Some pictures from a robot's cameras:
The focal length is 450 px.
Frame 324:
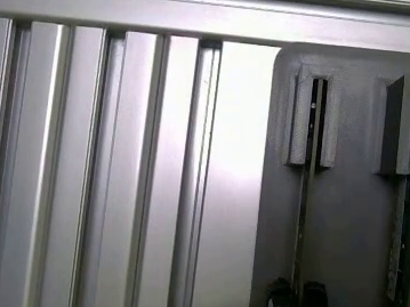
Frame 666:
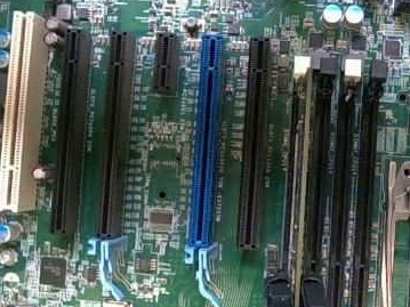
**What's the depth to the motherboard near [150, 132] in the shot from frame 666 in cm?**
Roughly 20.5cm.

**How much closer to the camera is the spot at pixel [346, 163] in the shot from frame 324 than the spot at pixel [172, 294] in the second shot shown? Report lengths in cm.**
2.6cm.

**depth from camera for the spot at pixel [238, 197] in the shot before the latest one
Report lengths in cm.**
Roughly 18.1cm.

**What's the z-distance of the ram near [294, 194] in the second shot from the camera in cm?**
Roughly 19.0cm.

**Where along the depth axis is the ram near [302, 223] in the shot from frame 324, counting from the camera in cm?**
Roughly 17.2cm.

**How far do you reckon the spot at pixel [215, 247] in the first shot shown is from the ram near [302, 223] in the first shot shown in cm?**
Roughly 3.6cm.

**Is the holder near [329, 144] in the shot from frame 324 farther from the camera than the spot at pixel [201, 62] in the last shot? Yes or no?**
No.

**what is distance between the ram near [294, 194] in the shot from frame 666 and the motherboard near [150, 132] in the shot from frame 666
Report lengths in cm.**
Roughly 7.0cm.

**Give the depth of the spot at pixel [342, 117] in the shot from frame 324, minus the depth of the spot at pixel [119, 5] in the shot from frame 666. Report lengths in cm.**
-3.7cm.

